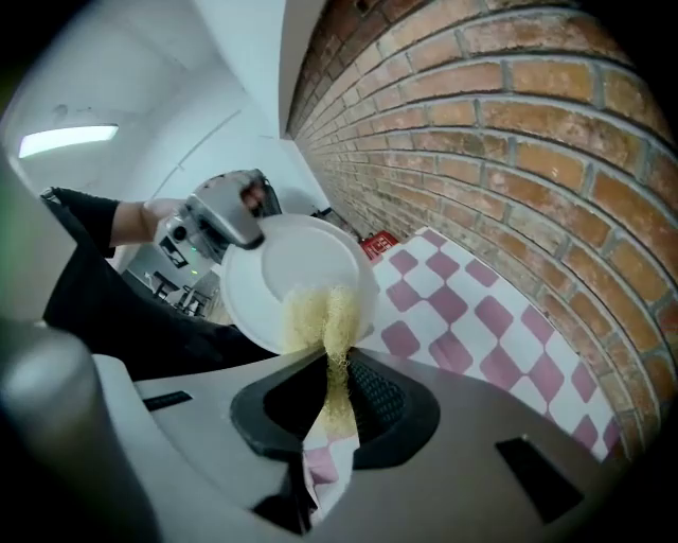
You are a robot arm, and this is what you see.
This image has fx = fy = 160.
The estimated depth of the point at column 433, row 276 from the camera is 37.6 centimetres.
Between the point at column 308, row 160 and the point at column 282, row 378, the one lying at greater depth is the point at column 308, row 160.
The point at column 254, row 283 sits 11.4 centimetres from the camera.
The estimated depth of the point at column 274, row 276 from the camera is 12.2 centimetres.
